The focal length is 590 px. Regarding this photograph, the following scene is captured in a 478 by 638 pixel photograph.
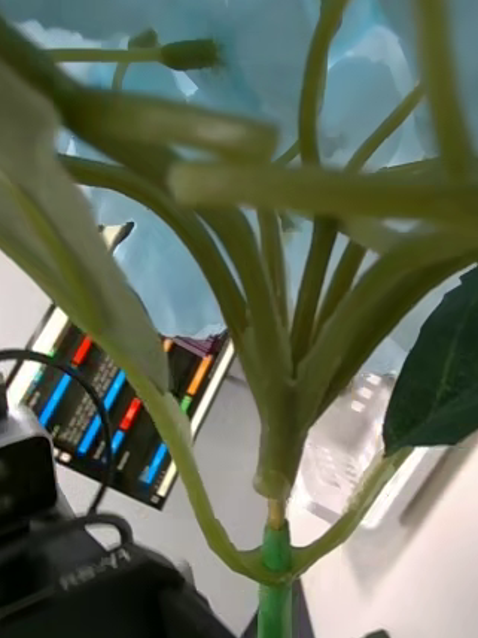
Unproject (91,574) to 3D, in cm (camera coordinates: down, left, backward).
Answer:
(10.2, 5.9, -22.6)

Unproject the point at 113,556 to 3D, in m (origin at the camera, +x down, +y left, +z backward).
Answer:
(0.099, 0.052, -0.238)

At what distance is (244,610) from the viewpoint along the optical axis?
2820 millimetres

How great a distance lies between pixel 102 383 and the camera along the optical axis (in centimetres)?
199.8

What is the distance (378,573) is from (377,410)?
256mm

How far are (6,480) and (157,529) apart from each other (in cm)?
261.2

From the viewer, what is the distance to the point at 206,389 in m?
2.089

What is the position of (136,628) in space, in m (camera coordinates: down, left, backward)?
(0.127, 0.042, -0.230)

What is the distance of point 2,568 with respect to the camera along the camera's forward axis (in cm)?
22.4

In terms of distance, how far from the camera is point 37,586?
22.0 cm

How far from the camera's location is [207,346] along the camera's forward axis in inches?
83.24

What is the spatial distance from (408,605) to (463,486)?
13.9 centimetres

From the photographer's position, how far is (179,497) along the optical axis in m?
2.633

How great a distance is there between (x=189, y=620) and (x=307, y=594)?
65.8 centimetres

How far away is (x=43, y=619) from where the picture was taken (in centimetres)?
21.0

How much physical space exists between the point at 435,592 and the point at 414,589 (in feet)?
0.117

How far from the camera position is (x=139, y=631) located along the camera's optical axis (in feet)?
0.758
